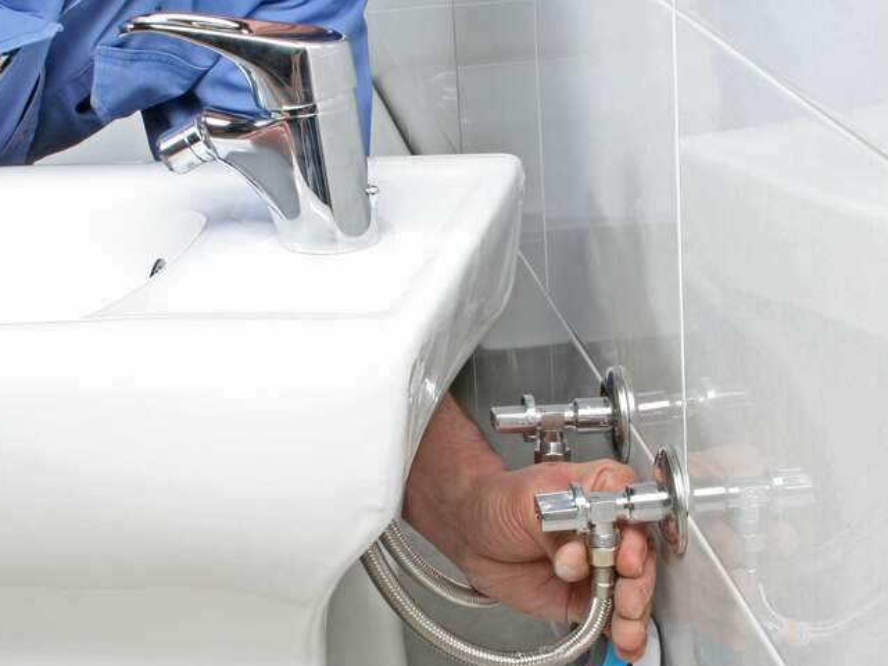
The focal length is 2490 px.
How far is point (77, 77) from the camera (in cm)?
157.9
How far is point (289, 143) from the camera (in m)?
1.29
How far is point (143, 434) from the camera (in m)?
1.15
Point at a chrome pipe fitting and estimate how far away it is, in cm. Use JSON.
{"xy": [573, 419], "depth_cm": 148.7}
